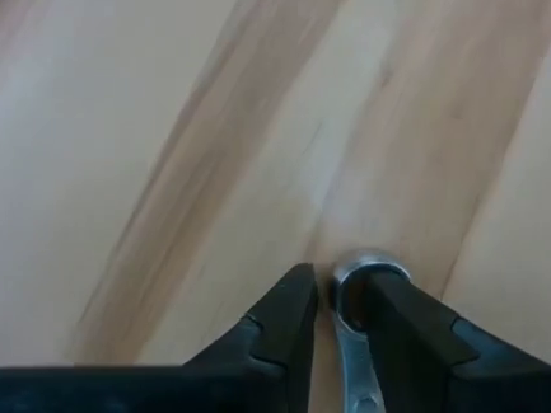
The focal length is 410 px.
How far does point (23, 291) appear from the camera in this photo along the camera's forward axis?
0.108m

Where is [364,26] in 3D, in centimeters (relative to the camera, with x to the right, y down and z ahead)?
(2.5, -5.0, 11.3)

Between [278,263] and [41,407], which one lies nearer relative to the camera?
[41,407]

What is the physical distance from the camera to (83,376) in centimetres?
3.7

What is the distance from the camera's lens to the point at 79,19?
0.363 feet

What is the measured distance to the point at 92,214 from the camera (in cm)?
10.9

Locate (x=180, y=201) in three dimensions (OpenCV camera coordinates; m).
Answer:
(-0.025, -0.001, 0.110)

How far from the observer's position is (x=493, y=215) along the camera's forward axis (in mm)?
113

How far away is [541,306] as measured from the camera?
113 millimetres

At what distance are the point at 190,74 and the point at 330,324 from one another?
0.252ft

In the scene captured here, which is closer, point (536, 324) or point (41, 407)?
point (41, 407)

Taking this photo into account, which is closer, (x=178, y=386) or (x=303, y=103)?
(x=178, y=386)

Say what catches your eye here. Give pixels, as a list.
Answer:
- silver wrench [363,292]

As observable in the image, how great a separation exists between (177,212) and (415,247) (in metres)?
0.065

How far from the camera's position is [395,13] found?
4.48 inches

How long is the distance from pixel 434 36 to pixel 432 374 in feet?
0.308

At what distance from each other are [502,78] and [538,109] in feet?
0.047

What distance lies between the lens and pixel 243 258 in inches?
4.34
